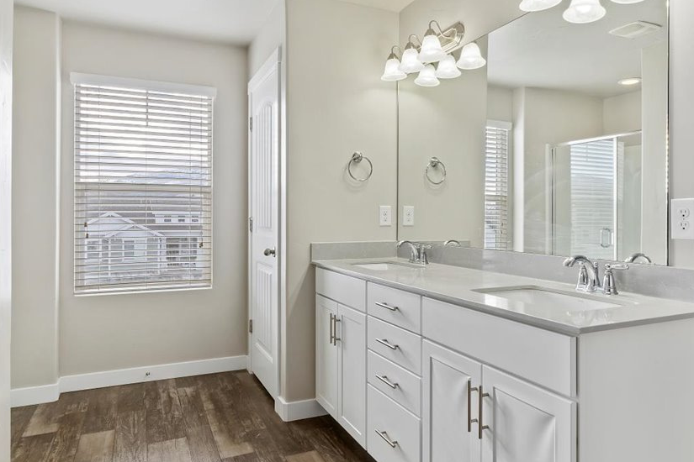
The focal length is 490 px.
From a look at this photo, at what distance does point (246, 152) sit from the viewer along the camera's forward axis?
145 inches

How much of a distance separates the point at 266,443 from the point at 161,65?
255 cm

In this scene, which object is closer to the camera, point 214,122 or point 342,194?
point 342,194

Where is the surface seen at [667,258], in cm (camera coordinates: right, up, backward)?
(98, -8, -147)

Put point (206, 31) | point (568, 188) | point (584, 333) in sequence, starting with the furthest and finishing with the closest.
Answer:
point (206, 31)
point (568, 188)
point (584, 333)

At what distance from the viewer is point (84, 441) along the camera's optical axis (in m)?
2.57

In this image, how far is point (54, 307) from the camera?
3.11 meters

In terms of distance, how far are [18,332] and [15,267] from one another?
0.39 meters

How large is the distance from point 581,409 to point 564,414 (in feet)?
0.14

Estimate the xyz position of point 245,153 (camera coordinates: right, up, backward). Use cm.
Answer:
(-75, 58, -368)

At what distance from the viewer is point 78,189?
10.7 feet

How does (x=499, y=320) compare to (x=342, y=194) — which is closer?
(x=499, y=320)

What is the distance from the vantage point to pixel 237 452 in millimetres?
2425

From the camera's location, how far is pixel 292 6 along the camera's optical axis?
2720 mm

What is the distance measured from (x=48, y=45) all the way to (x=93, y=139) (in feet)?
1.95

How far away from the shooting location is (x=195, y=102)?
354 centimetres

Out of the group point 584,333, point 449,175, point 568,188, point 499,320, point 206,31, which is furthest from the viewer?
point 206,31

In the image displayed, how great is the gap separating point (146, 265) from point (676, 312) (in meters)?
3.12

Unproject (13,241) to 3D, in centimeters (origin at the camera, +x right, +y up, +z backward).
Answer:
(-198, -6, -303)

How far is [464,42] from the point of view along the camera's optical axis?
2.44 m

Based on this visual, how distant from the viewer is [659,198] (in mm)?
1503

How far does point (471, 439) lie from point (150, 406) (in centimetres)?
220

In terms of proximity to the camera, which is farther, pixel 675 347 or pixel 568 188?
pixel 568 188
